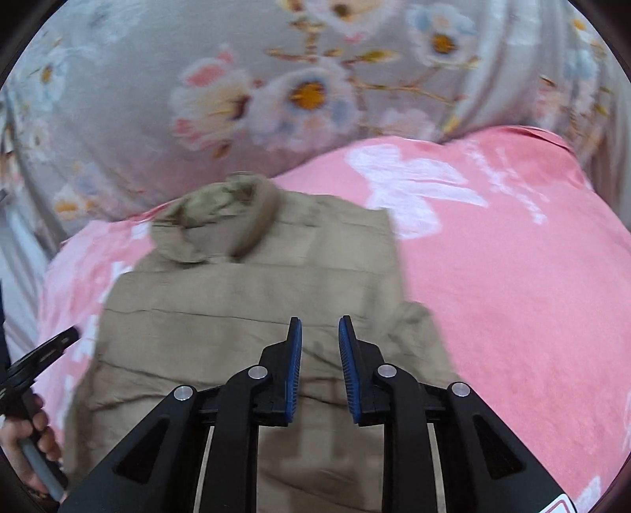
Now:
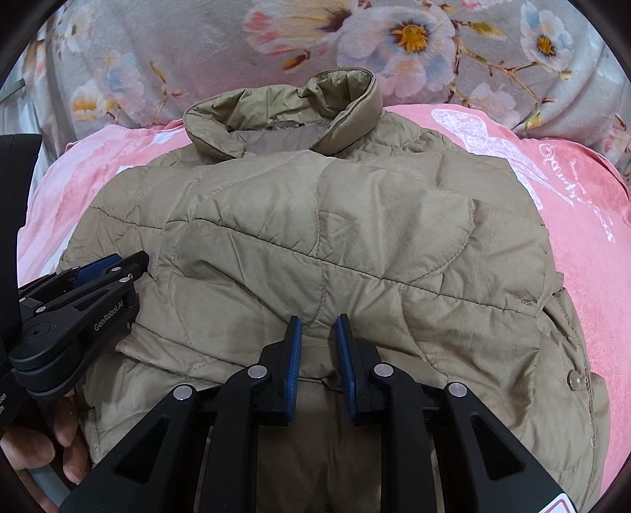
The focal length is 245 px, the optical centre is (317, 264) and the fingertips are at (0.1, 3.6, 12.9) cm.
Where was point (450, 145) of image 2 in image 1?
[339, 207]
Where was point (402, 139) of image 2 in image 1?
[298, 215]
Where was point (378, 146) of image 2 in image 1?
[281, 226]
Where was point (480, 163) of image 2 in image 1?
[352, 224]
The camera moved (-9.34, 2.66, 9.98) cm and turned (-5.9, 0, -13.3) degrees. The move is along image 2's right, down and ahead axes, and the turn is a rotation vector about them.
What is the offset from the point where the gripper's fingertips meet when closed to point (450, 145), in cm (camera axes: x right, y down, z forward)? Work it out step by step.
Same point in image 1: (339, 207)
Lens distortion: too large to triangulate
Estimated depth ≈ 20.1 cm
Right of the camera ≈ 13.7 cm
Down from the camera ≈ -12.1 cm
Offset = (right, down, depth) - fingertips = (13.7, -12.1, 20.1) - (0.1, 3.6, 12.9) = (13.6, -15.7, 7.2) cm
Between the fingers? no
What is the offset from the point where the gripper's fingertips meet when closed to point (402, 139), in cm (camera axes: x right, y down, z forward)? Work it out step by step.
Same point in image 1: (298, 215)
Lens distortion: too large to triangulate
Estimated depth ≈ 21.7 cm
Right of the camera ≈ 8.8 cm
Down from the camera ≈ -12.8 cm
Offset = (right, down, depth) - fingertips = (8.8, -12.8, 21.7) - (0.1, 3.6, 12.9) = (8.7, -16.4, 8.8) cm
Between the fingers? no
